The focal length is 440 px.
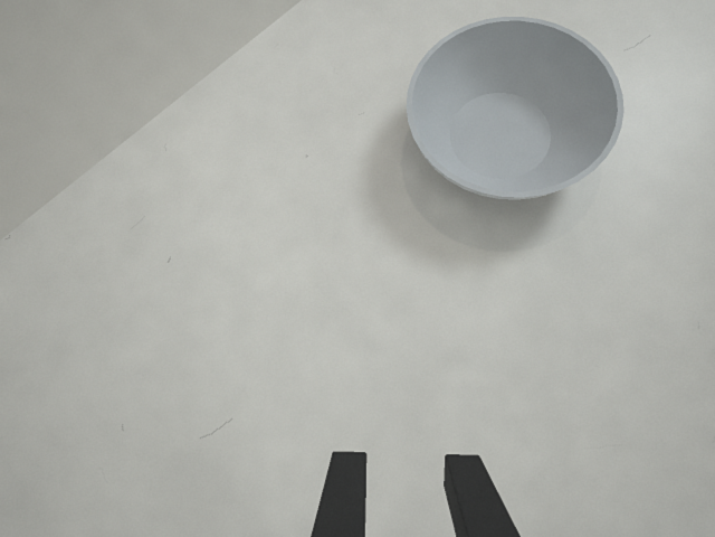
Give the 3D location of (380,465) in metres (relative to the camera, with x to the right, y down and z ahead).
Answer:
(0.012, 0.100, 0.222)

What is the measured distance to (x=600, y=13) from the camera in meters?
0.282

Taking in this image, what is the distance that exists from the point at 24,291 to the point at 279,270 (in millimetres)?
162

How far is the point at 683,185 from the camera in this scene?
246mm

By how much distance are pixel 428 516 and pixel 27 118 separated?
142.1cm

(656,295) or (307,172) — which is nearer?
(656,295)

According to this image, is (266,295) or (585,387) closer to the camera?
(585,387)

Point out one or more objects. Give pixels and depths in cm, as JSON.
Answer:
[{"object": "bowl", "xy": [514, 107], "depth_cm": 26.6}]

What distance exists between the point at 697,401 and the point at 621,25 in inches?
8.98

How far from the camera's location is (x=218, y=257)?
26.3 cm

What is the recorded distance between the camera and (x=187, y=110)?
29.6 cm

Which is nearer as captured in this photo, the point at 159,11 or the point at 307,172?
the point at 307,172

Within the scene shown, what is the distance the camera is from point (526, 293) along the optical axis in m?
0.238

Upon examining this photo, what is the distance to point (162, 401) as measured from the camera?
0.243 metres

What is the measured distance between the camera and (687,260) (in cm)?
23.4

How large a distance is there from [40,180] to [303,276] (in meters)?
1.171

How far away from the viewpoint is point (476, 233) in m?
0.251

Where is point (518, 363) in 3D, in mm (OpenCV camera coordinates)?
(84, 49, 229)
